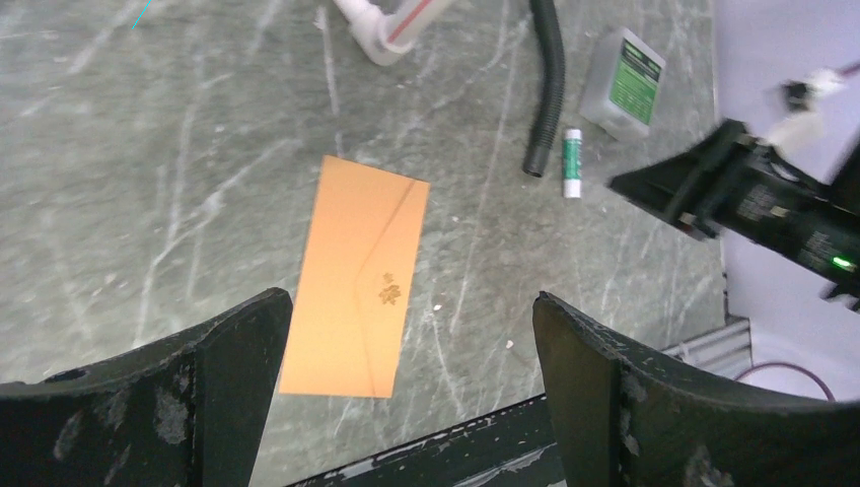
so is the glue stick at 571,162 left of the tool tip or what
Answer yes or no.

no

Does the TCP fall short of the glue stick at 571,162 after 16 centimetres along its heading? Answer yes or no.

yes

